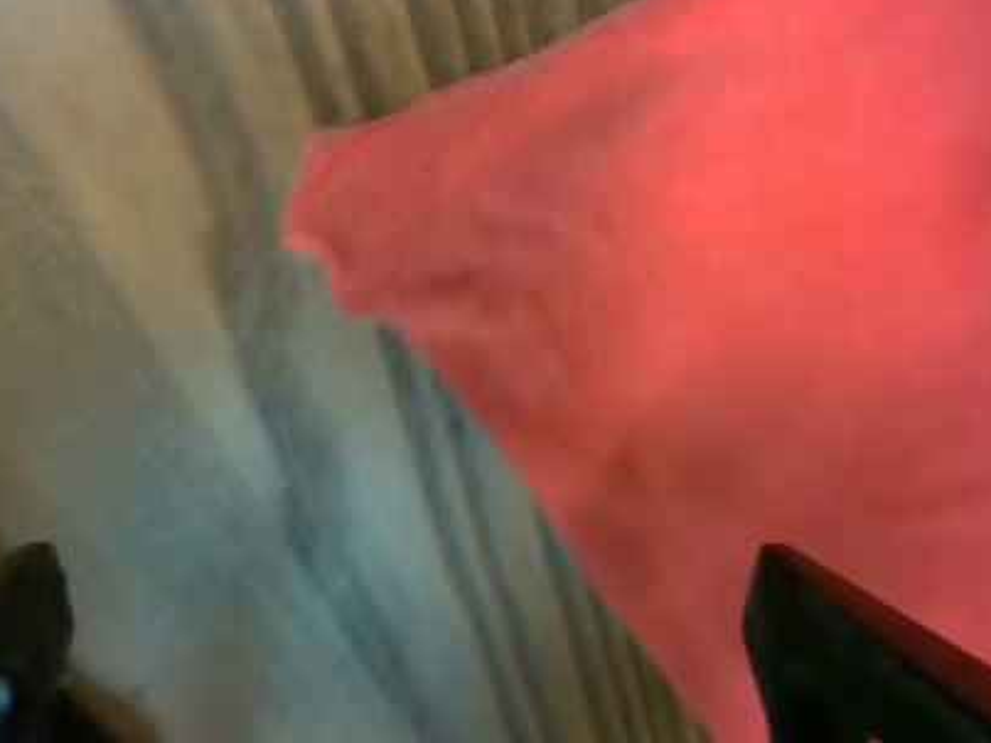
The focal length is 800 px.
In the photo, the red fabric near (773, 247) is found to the right of the gripper.
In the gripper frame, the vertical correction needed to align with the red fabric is 1 inch up.
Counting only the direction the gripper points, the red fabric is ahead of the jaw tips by 2 inches.
